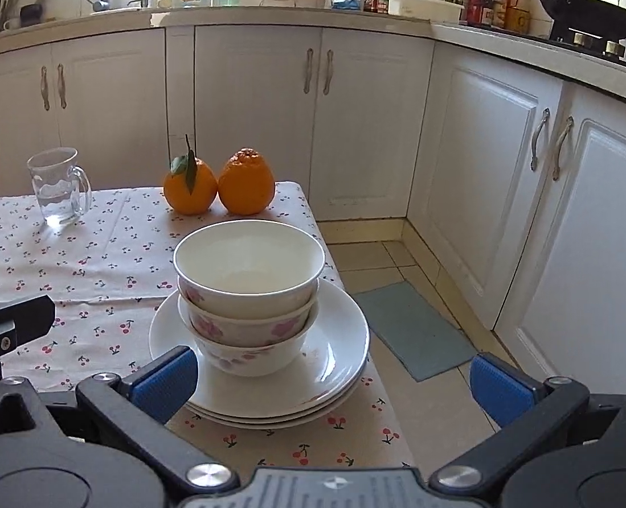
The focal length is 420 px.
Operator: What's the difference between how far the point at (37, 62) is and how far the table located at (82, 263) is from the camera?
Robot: 0.527 m, approximately.
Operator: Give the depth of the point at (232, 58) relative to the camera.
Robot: It's about 1.146 m away.
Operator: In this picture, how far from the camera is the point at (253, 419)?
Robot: It's roughly 0.273 m from the lens.
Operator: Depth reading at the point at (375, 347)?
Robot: Roughly 1.141 m.
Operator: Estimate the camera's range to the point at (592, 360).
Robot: I'd say 0.697 m.
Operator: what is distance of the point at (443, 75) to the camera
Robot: Roughly 1.195 m from the viewpoint.
